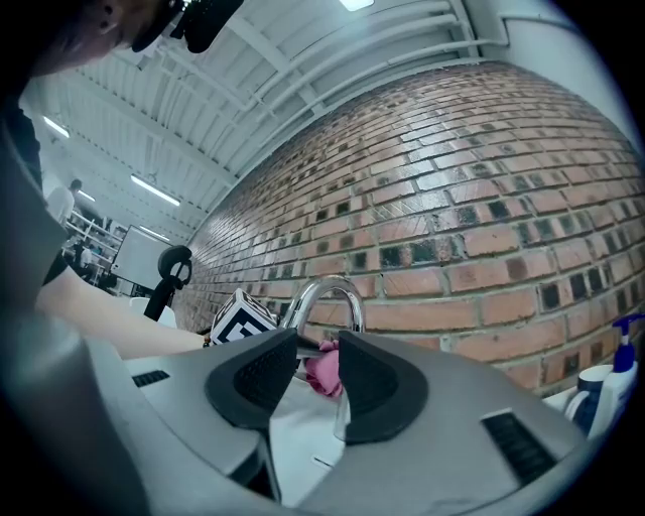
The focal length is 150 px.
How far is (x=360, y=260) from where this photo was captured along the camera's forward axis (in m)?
0.350

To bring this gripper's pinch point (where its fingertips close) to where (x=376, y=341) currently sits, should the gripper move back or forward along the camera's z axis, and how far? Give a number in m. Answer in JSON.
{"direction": "back", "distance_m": 0.022}

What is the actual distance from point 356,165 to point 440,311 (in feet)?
1.691

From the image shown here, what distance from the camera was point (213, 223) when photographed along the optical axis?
1.782 m

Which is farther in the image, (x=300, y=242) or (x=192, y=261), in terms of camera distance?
(x=192, y=261)

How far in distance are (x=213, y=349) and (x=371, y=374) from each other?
0.088m

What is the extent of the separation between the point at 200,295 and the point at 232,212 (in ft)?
2.612

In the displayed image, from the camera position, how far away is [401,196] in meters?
0.344

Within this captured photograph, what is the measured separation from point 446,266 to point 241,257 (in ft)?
2.708

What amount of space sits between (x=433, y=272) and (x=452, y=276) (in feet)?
0.113

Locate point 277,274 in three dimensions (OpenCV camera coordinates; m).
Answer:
(-0.139, 0.063, 0.513)

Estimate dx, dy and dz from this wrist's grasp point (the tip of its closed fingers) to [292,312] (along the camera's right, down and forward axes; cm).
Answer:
(-1.8, 0.3, 3.7)

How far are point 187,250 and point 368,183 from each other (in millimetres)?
781

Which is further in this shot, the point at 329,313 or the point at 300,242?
the point at 300,242

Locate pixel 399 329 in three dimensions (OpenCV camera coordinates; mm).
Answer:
(152, 135, 245)

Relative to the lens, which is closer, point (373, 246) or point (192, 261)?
point (373, 246)

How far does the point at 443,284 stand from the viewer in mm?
226

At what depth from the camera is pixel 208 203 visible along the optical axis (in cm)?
278.8

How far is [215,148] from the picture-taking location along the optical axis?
1.698 meters

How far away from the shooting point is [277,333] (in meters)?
0.096

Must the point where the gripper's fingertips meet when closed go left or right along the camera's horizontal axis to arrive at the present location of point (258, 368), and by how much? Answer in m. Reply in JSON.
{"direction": "left", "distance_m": 0.024}

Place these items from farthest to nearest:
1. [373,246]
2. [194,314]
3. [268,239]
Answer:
[194,314]
[268,239]
[373,246]

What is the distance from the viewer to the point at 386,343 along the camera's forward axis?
8.1 centimetres

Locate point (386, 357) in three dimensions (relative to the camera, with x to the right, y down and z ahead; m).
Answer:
(0.036, 0.052, 0.066)

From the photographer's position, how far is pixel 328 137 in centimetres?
73.9

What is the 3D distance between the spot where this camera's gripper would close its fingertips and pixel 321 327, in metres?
0.261

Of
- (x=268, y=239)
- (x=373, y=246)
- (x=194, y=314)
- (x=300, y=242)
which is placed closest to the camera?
(x=373, y=246)
